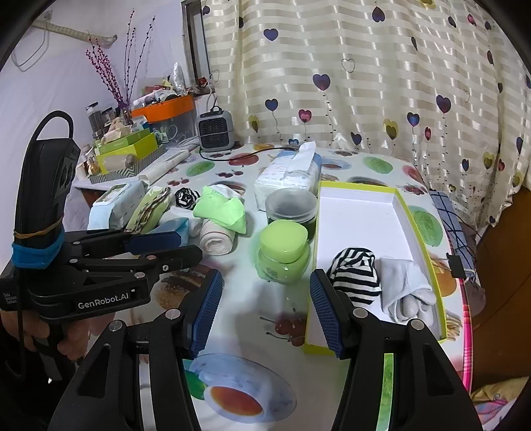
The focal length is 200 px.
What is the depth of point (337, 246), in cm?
27.2
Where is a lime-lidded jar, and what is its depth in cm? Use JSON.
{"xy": [283, 252], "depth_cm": 20.2}
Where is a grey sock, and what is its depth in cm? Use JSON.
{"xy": [404, 291], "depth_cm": 15.7}
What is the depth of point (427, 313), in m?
0.141
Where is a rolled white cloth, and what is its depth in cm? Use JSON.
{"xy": [215, 240], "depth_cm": 26.6}
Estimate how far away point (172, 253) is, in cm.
14.8
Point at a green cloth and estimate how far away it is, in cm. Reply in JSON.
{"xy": [222, 210], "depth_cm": 27.7}
